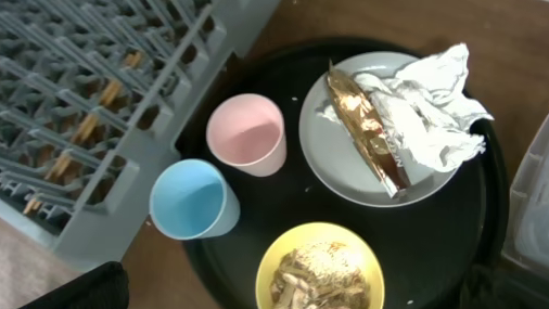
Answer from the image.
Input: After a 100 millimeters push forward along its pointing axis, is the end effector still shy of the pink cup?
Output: Yes.
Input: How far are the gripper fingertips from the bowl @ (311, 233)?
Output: Around 274 millimeters.
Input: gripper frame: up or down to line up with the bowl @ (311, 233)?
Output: Down.
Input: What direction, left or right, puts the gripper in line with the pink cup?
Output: Left.
